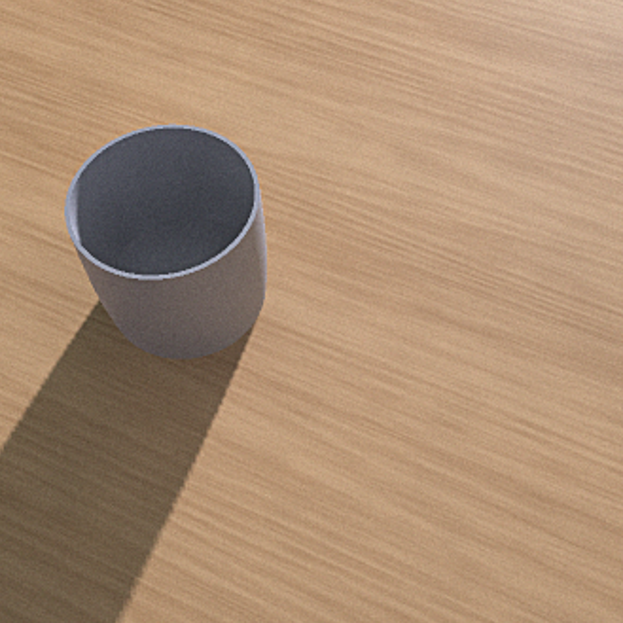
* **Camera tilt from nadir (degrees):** 32
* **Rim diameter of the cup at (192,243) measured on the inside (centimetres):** 5
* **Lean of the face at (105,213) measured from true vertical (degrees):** 2
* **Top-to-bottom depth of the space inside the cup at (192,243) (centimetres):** 4
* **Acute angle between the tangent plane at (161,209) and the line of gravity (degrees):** 5
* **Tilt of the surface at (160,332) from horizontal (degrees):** 86
